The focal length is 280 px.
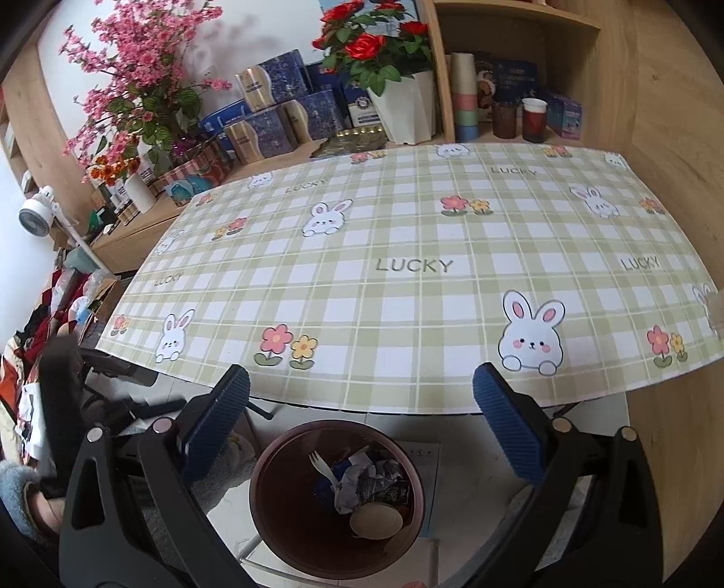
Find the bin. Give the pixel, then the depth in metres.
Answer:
(272, 475), 0.364 metres

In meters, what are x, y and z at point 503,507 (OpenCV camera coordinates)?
(0.334, 0.517, 0.445)

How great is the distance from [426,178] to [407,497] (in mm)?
578

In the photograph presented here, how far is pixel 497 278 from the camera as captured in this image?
0.294m

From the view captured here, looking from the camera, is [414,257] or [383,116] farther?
[383,116]

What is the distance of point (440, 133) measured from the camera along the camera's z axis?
639mm

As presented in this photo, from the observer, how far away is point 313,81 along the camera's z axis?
0.696 m

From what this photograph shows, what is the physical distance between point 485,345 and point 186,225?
706mm

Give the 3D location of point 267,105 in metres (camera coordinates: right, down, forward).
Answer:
(-0.306, -0.597, 0.719)

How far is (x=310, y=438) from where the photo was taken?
39.8 centimetres

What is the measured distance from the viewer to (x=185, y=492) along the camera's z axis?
0.042 m

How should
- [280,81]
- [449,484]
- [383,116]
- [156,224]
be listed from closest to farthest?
[449,484] → [383,116] → [280,81] → [156,224]

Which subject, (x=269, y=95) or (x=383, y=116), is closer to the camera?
(x=383, y=116)

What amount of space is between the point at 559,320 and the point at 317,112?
33.37 inches

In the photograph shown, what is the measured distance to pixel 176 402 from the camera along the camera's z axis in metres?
0.219

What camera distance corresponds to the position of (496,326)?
10.16 inches

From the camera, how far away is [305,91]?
68.0cm

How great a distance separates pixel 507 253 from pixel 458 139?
1.454ft

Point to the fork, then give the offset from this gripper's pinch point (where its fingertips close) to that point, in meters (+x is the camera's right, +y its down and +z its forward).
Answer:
(322,468), offset (-0.072, 0.283, 0.292)
